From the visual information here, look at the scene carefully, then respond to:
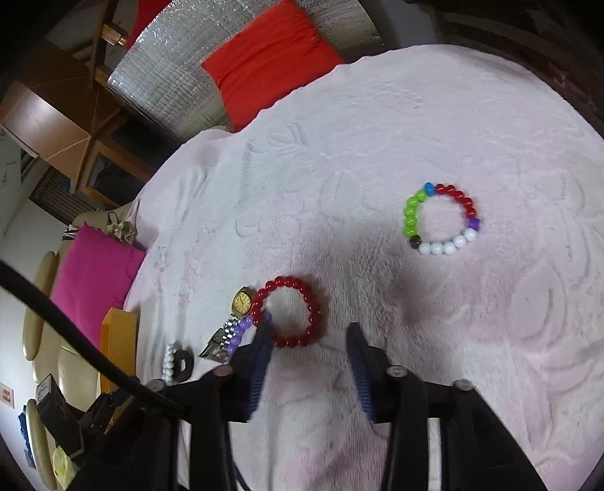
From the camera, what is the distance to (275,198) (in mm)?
259

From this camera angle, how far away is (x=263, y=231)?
0.806 feet

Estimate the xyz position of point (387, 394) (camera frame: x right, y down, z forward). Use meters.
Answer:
(0.029, 0.045, 0.069)

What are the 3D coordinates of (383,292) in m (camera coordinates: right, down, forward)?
(0.054, 0.019, 0.153)

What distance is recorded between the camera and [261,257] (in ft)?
0.760

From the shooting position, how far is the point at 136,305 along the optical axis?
44.0 centimetres

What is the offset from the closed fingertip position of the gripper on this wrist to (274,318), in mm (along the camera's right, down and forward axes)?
(-28, 9, 64)

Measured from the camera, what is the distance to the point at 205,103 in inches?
29.11

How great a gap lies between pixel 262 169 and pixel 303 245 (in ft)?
0.573

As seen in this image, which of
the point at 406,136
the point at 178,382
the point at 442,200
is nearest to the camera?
the point at 442,200

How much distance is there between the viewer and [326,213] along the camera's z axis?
0.209 meters

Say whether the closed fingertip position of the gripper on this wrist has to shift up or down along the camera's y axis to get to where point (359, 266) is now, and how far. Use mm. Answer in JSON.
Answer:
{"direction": "up", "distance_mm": 36}

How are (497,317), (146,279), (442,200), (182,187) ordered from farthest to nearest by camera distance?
(182,187)
(146,279)
(442,200)
(497,317)

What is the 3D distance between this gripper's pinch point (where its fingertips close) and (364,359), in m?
0.049

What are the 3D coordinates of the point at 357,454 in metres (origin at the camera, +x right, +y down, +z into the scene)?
(0.033, 0.122, 0.110)

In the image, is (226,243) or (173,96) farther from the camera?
(173,96)

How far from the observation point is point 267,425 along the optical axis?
5.99 inches

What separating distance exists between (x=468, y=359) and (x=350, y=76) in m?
0.490

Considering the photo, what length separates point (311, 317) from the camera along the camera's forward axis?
0.170 metres

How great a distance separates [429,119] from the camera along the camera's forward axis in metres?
0.188

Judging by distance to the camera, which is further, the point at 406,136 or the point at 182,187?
the point at 182,187

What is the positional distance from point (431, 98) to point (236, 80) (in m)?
0.646

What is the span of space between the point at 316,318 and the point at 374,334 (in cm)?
4.5

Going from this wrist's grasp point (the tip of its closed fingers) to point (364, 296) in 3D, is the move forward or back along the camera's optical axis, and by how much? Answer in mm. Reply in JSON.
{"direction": "forward", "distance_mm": 30}

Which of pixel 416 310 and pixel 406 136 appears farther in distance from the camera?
pixel 406 136

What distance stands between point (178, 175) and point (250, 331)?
0.537 meters

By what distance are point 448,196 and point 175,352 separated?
0.340 metres
